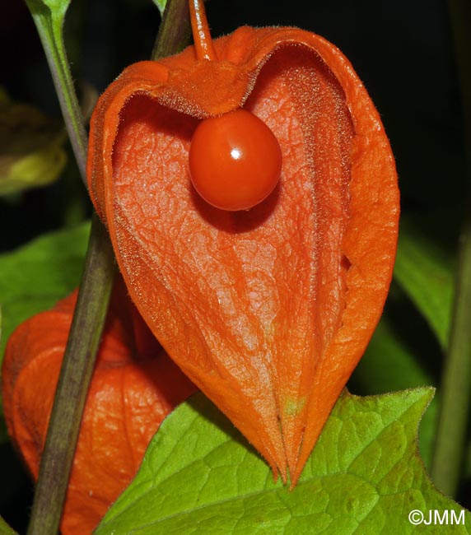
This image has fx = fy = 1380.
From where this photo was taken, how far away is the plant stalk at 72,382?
around 0.193 m
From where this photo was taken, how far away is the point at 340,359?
around 0.173 m
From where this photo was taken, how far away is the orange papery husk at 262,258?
around 0.189 m
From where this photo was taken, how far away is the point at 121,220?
around 0.179 m
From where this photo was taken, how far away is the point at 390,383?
around 0.287 m
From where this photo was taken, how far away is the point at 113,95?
around 0.168 m
